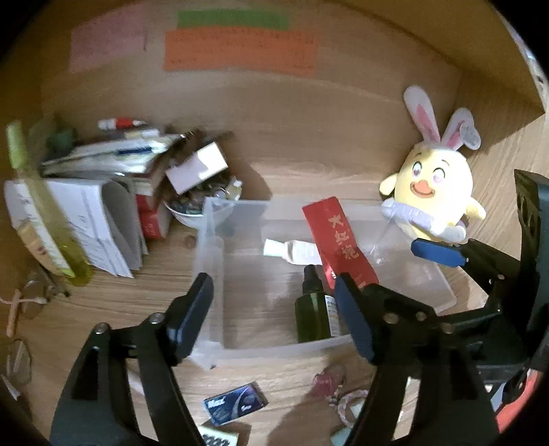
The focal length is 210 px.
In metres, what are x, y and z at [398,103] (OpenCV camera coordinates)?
(0.217, -0.207, 0.280)

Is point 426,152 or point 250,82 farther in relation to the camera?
point 426,152

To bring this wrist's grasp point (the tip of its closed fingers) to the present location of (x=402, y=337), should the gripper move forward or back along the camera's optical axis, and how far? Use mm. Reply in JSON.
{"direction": "back", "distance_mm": 71}

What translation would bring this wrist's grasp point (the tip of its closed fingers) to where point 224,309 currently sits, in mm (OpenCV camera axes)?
(-54, 59, 79)

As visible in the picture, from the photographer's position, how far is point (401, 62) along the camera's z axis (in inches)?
8.92

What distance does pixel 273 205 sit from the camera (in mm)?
235

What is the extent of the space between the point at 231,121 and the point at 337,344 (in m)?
0.294

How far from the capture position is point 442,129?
31.0 cm

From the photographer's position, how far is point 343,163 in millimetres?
351

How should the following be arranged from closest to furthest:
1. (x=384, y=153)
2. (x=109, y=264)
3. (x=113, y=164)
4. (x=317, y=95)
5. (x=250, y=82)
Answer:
(x=113, y=164) → (x=109, y=264) → (x=250, y=82) → (x=317, y=95) → (x=384, y=153)

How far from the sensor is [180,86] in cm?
22.3

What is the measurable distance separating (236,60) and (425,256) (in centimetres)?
32.0

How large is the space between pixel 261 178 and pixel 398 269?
264 millimetres

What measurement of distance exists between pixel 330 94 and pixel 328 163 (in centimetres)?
12.1

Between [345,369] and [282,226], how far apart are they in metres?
0.182

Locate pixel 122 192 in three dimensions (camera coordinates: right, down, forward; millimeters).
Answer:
(-157, -30, 175)

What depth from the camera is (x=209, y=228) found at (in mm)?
209

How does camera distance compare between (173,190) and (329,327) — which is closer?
(329,327)

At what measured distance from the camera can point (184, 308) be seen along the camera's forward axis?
81 mm

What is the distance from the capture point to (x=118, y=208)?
17.1cm

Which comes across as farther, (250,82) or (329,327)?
(250,82)

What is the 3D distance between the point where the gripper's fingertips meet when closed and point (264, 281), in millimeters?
119

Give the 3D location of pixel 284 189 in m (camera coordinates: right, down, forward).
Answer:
(0.018, -0.057, 0.367)

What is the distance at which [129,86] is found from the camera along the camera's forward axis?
19.8 cm

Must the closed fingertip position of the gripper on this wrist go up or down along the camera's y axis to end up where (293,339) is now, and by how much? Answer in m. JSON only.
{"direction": "down", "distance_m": 0.086}

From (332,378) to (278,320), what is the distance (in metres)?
0.087

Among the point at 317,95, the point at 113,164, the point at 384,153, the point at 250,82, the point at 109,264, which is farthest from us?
the point at 384,153
